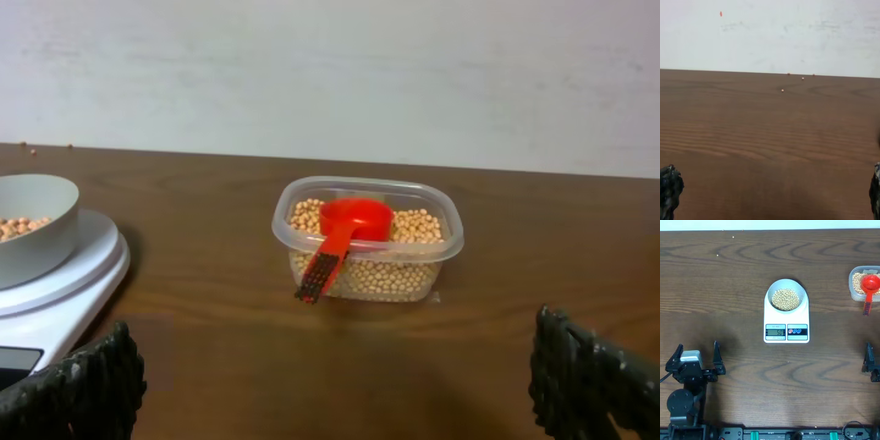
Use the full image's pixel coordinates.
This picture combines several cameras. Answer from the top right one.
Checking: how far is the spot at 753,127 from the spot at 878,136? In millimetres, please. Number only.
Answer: 238
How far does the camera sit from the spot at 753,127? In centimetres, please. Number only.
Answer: 39
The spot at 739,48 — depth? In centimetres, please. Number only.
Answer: 58
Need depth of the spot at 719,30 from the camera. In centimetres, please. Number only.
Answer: 56
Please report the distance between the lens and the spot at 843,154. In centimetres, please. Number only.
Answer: 33
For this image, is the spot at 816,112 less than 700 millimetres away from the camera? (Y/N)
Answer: Y
